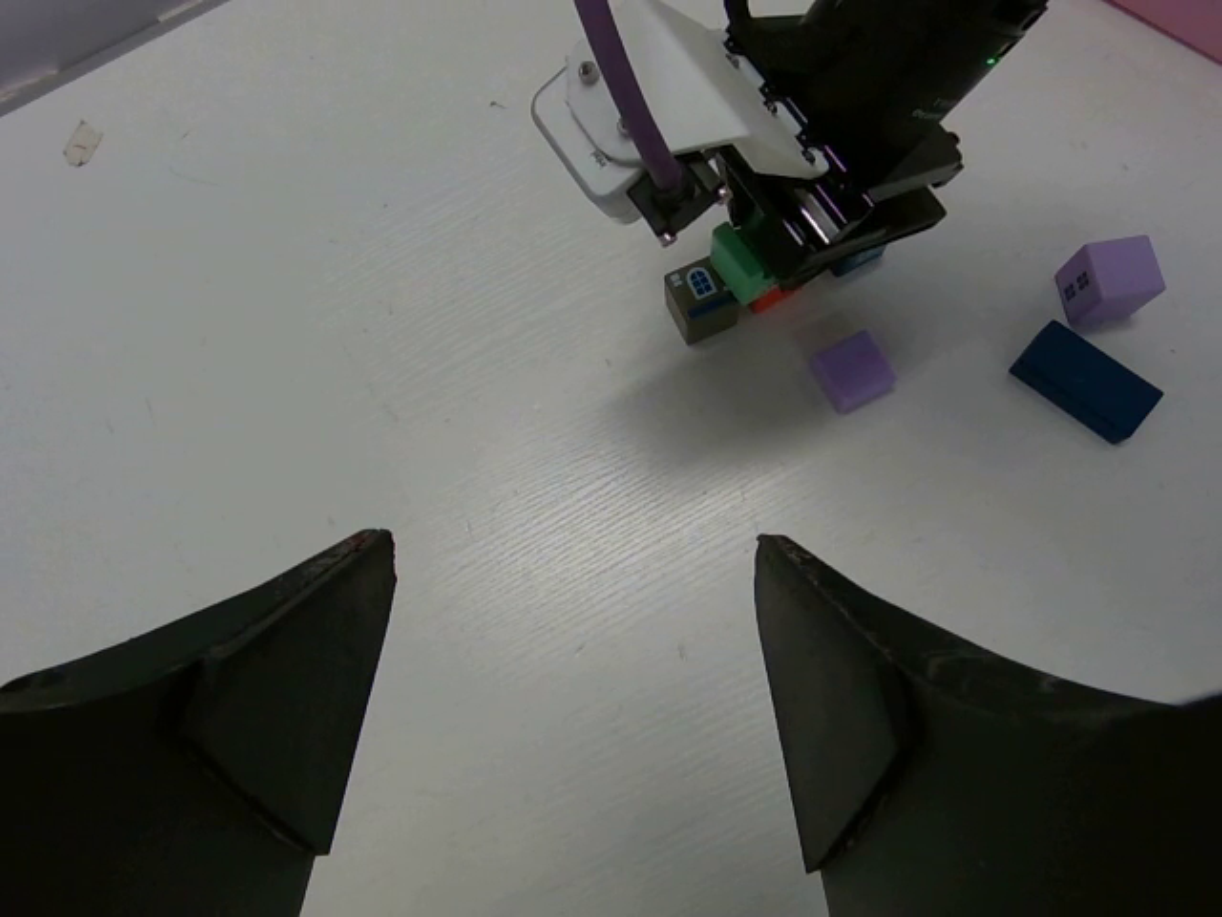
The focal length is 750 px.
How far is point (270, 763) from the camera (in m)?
0.096
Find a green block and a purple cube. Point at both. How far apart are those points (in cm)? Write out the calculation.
Green block: at (736, 262), depth: about 34.3 cm
Purple cube: at (1110, 277), depth: about 34.7 cm
Difference in the image plane: about 17.6 cm
Depth difference = 34.7 - 34.3 = 0.4 cm
Distance = sqrt(difference in the image plane^2 + depth difference^2) = sqrt(17.6^2 + 0.4^2) = 17.6 cm
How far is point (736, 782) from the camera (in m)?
0.340
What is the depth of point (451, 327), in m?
0.410
